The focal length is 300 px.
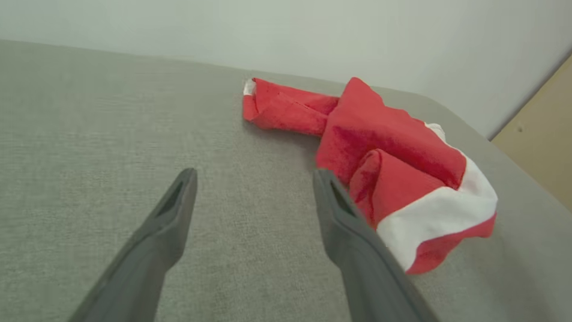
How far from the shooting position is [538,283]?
308 millimetres

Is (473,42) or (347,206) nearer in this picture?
(347,206)

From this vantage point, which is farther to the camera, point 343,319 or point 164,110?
point 164,110

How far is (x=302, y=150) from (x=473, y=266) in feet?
0.608

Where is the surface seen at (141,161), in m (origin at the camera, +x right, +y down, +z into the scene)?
(-0.110, 0.000, 0.213)

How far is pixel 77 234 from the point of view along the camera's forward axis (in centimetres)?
15.9

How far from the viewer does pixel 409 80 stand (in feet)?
2.790

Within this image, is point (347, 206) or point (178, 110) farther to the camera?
point (178, 110)

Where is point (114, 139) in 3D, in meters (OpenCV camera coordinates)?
(-0.137, -0.017, 0.219)

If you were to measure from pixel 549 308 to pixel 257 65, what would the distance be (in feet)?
1.846

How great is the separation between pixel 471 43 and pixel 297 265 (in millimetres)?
911

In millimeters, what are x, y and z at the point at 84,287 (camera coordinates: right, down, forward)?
(-106, 67, 144)

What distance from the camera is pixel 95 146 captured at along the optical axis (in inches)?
8.13

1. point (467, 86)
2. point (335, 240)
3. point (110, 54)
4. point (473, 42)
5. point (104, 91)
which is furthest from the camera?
point (467, 86)

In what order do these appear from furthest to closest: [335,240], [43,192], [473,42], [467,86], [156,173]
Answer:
[467,86]
[473,42]
[156,173]
[43,192]
[335,240]

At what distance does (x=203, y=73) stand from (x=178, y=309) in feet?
0.957

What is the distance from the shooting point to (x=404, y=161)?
0.815 ft

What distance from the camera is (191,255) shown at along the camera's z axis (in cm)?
18.0

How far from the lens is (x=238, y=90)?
1.177ft

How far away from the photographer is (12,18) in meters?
0.383

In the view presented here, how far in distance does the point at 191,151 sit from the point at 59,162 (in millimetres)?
95

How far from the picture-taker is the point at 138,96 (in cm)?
27.2

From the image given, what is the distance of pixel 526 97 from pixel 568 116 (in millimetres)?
151
